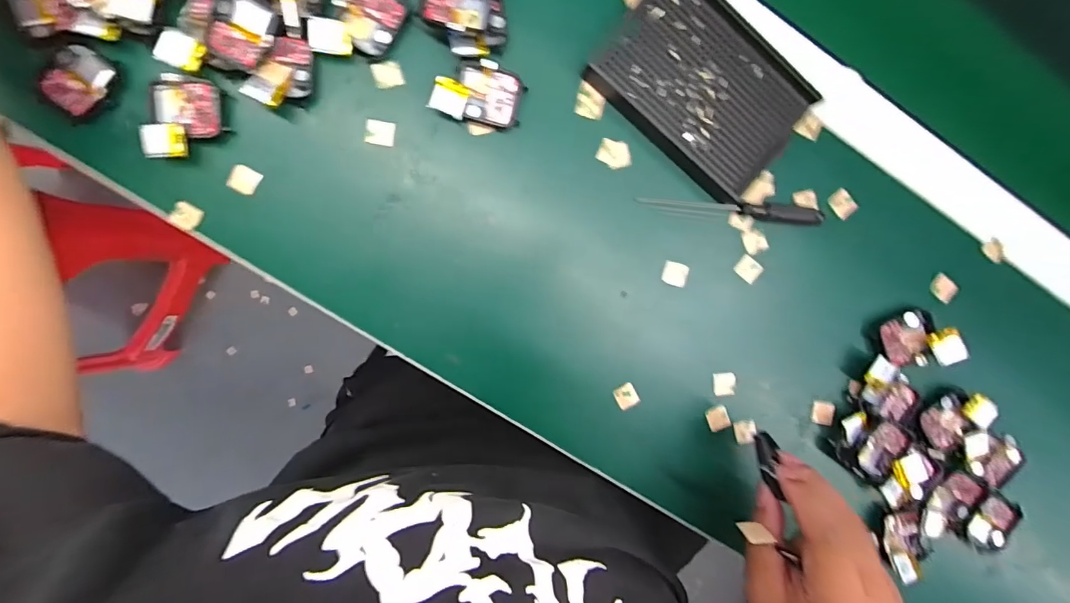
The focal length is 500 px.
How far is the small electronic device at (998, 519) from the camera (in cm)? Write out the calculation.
Edge pixels: (1008, 499), (977, 549)
Real size ≈ 4.5 cm
Apparent size = √((1008 − 977)² + (549 − 499)²) = 59 px
Depth = focal length × real size / apparent size = 500 × 4.5 / 59 = 38.1 cm
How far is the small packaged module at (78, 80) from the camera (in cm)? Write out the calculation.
Edge pixels: (50, 61), (106, 99)
Real size ≈ 4.2 cm
Apparent size = √((106 − 50)² + (99 − 61)²) = 68 px
Depth = focal length × real size / apparent size = 500 × 4.2 / 68 = 30.9 cm
